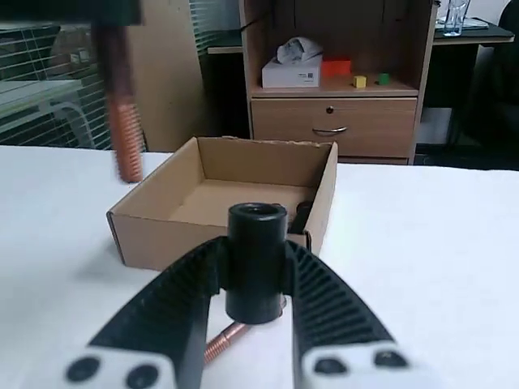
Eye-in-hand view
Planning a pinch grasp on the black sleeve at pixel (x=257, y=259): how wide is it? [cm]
1.9 centimetres
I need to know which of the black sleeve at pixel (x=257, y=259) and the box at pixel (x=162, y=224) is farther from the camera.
the box
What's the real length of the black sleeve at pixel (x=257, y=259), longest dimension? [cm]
4.2 centimetres
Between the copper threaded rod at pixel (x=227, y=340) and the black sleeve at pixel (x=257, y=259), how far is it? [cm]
12.1 centimetres
